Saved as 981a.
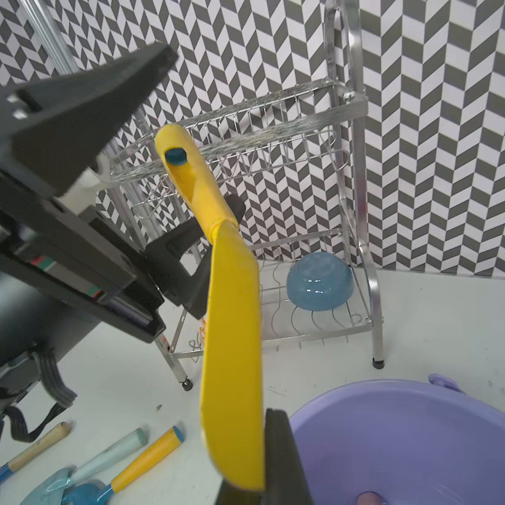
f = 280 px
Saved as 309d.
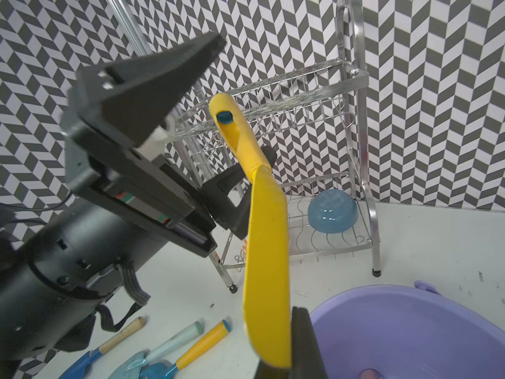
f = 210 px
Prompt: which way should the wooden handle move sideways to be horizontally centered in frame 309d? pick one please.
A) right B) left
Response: A

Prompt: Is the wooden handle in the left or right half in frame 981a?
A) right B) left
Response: B

